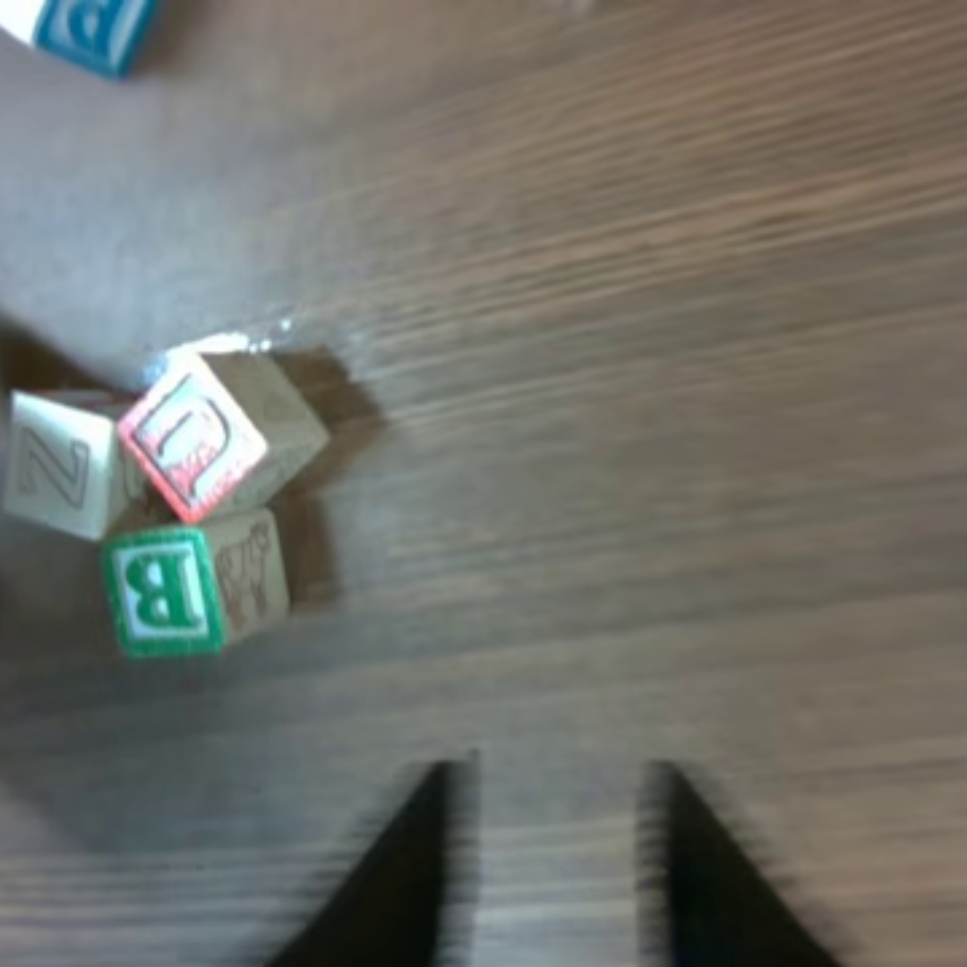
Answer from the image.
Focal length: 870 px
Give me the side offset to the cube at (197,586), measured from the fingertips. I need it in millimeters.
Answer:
My estimate is 84 millimeters left.
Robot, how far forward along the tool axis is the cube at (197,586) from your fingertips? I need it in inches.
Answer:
4.0 inches or so.
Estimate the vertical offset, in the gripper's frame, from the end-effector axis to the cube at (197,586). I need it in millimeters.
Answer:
It's 35 millimeters down in the gripper's frame.
